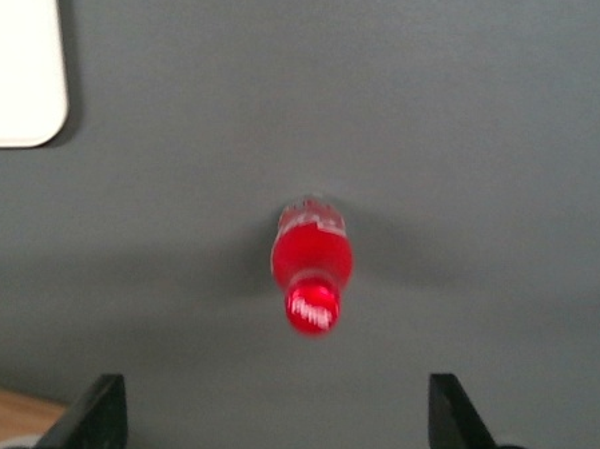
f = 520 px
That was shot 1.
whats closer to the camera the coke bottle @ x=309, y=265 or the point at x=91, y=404 the point at x=91, y=404
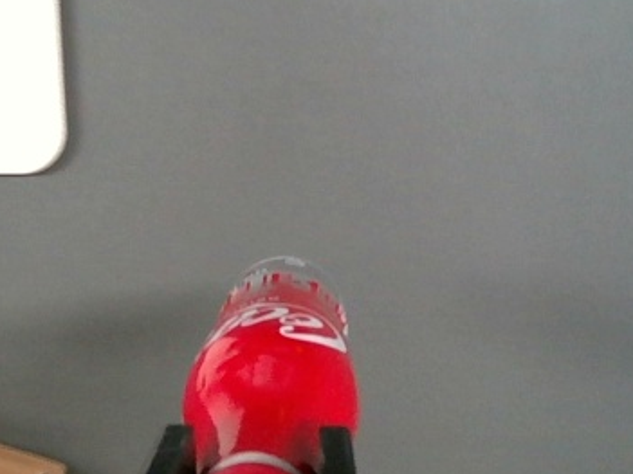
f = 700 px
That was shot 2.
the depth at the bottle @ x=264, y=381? around 16.5 cm
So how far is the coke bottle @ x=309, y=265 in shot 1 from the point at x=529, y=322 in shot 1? around 26.7 cm
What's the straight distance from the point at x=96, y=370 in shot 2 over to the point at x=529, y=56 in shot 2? around 41.4 cm
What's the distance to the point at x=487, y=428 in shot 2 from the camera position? around 57.6 cm
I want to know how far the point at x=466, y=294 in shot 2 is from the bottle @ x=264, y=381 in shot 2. around 40.9 cm
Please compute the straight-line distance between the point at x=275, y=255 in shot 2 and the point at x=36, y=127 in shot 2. around 20.4 cm
